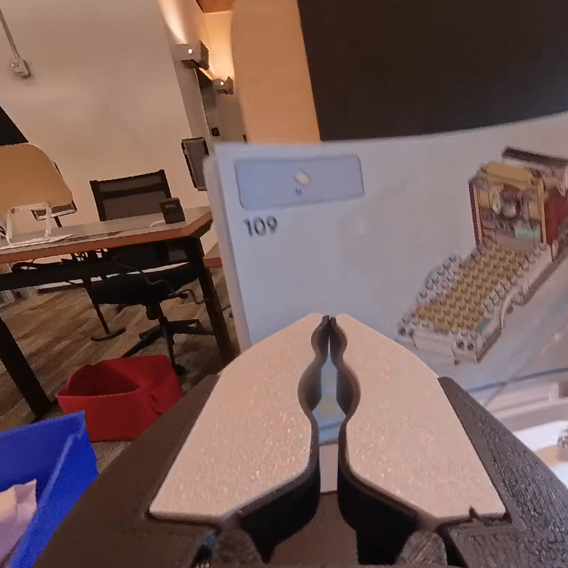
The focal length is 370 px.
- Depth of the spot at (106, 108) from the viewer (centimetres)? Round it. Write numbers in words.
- four hundred seventeen centimetres
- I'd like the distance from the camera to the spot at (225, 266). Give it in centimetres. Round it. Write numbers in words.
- fifteen centimetres
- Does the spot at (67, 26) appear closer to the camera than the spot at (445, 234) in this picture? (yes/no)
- no
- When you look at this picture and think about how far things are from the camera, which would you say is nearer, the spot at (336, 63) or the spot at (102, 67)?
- the spot at (336, 63)
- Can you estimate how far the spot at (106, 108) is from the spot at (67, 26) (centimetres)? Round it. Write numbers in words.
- sixty-five centimetres
